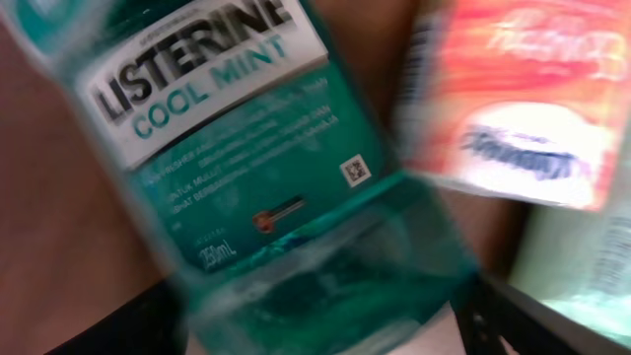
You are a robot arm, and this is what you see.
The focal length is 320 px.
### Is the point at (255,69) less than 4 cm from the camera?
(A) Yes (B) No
(B) No

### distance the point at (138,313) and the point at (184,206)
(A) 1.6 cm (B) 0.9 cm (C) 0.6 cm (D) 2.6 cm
(D) 2.6 cm

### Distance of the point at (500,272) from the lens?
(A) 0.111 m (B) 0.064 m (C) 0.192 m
(A) 0.111 m

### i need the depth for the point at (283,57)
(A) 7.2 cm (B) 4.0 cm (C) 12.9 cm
(A) 7.2 cm

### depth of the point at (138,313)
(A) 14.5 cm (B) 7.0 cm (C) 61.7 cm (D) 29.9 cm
(B) 7.0 cm

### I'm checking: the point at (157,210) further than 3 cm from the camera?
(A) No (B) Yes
(B) Yes

